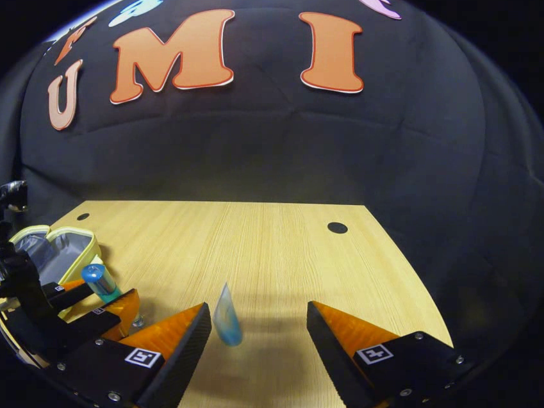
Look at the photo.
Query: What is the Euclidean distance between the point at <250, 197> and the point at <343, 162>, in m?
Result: 0.286
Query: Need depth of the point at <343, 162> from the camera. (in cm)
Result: 51.7
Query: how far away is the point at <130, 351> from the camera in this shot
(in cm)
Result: 5.3
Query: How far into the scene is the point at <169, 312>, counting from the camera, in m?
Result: 0.249
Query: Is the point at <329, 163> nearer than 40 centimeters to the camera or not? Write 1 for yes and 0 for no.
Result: 0
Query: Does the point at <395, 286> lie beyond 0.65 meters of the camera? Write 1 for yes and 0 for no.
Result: 0
